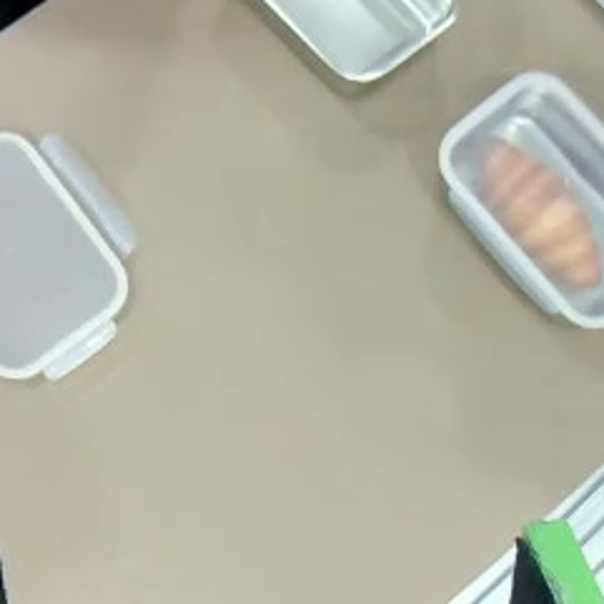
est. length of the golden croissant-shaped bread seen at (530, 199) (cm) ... 14
